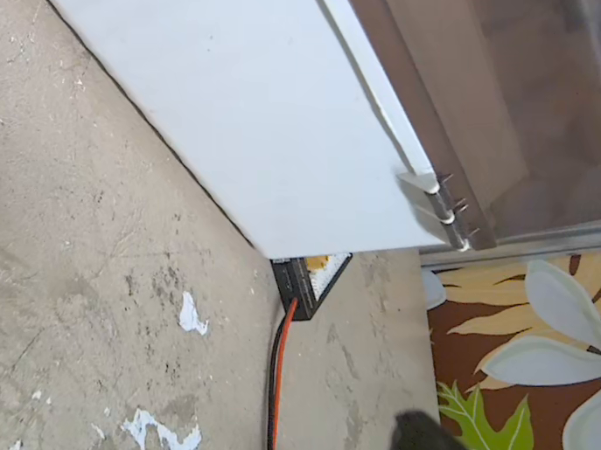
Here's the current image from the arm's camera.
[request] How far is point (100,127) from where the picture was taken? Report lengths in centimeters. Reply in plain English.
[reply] Relative to the camera, point (100,127) sits at a depth of 30.1 cm.
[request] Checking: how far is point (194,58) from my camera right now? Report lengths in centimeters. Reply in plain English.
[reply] The z-distance from the camera to point (194,58) is 29.0 cm.
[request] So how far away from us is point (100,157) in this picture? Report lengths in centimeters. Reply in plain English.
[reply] From the viewpoint of this photo, point (100,157) is 29.7 cm away.
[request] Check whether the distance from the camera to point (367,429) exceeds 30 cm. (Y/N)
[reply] Y
